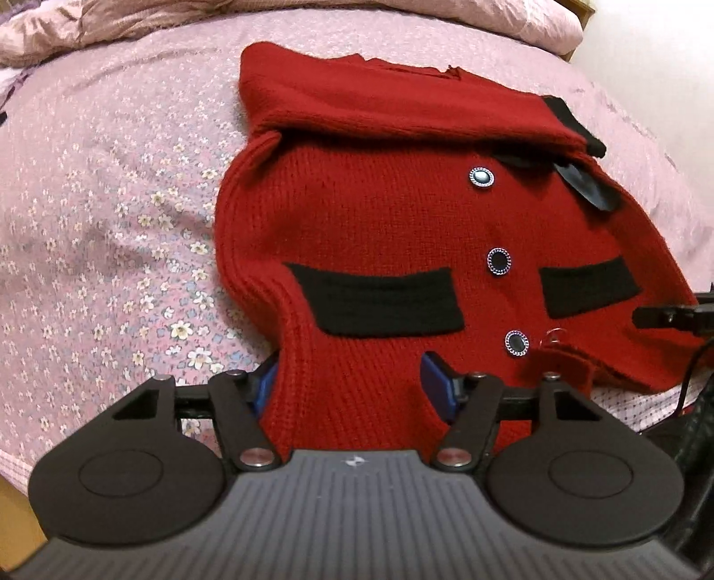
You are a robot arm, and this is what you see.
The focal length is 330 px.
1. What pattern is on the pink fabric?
Small flowers
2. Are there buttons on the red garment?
Yes, the red garment has round buttons on it.
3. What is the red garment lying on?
A bed
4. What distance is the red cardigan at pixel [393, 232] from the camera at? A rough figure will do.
22 centimetres
